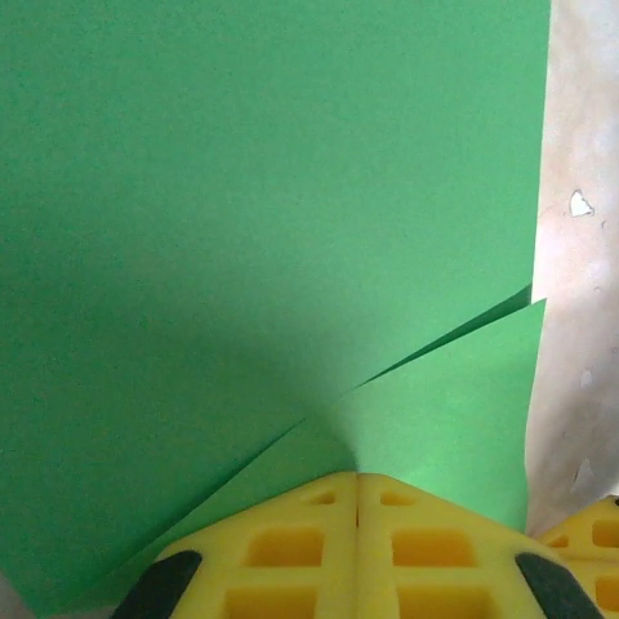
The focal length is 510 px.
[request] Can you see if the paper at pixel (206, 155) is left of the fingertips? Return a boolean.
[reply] True
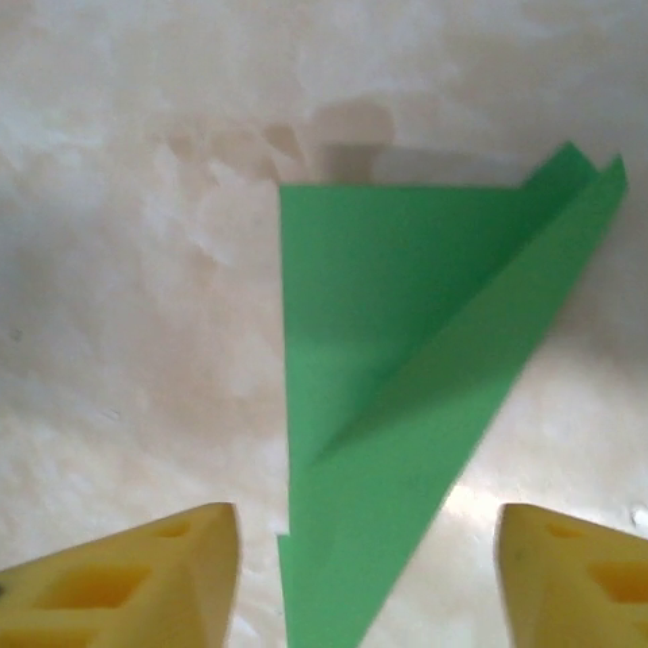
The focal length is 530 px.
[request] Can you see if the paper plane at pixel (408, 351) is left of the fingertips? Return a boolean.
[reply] False
